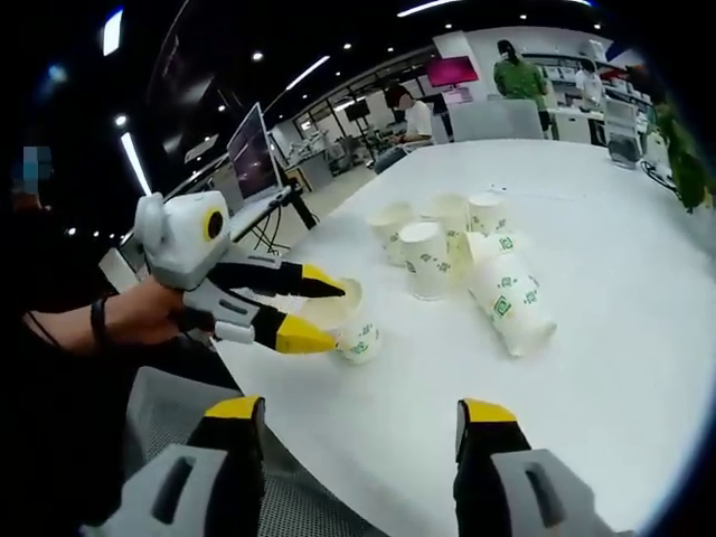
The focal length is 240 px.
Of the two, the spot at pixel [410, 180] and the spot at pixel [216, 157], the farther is the spot at pixel [216, 157].
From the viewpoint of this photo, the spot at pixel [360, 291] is 9.1 inches away.
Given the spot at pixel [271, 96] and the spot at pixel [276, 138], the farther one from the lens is the spot at pixel [276, 138].
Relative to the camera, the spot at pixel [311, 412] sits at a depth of 9.6 inches.
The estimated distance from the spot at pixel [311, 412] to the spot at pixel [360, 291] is 6.0 inches.
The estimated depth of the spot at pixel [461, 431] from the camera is 3.4 inches.
